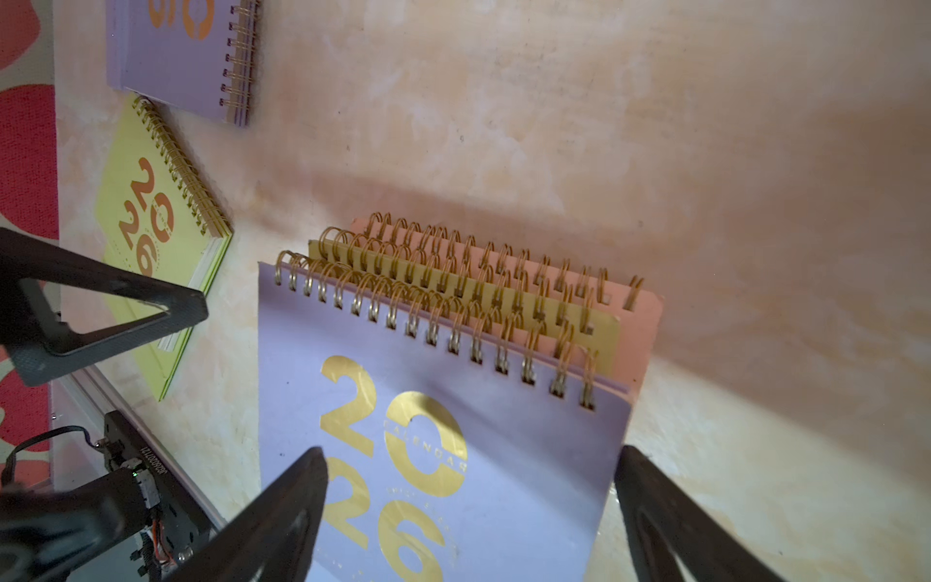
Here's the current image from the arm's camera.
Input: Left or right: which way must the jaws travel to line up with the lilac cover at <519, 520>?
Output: right
